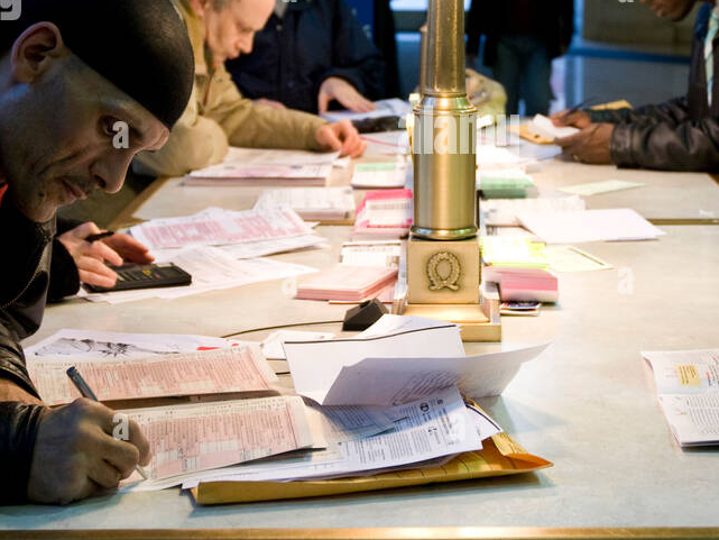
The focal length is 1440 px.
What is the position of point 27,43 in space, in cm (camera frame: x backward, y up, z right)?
(-180, 28, -41)

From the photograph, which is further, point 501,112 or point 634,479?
point 501,112

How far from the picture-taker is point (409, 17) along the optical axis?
1782 centimetres

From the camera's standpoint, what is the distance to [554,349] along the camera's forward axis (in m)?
2.48

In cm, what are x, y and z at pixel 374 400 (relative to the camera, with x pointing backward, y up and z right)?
(-206, -18, 2)

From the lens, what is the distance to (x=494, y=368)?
2013 millimetres

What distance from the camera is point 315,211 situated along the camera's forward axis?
3792 millimetres

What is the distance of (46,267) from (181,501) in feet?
2.00

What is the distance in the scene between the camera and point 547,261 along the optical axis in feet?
10.3

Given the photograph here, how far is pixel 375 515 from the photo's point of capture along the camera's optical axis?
177 centimetres

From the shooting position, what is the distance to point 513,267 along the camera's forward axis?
2910 millimetres

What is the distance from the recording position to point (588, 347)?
8.14ft

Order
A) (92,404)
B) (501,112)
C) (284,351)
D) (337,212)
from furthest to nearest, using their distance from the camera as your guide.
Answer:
(501,112), (337,212), (284,351), (92,404)

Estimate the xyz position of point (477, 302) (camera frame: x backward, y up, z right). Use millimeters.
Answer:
(-2485, -56, 203)

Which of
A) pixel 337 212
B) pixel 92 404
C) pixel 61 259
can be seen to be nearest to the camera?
pixel 92 404

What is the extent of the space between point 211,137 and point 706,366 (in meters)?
2.58

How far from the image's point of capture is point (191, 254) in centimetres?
326

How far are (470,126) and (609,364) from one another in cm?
46

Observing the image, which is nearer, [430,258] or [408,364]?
[408,364]

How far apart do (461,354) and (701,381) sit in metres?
0.38

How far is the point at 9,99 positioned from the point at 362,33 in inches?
171

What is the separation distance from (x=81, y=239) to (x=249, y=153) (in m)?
1.93
